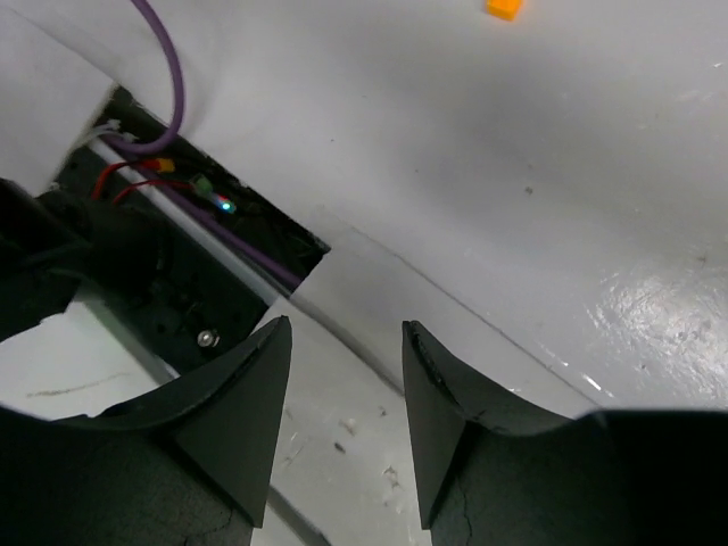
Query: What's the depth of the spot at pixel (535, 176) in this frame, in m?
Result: 0.247 m
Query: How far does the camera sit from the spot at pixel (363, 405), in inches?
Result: 10.0 in
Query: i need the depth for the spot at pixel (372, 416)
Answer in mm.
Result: 251 mm
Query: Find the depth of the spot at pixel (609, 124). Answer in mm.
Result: 235 mm
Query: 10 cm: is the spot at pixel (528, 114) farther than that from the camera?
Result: Yes
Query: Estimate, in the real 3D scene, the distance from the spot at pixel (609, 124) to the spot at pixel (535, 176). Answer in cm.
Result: 4.5 cm
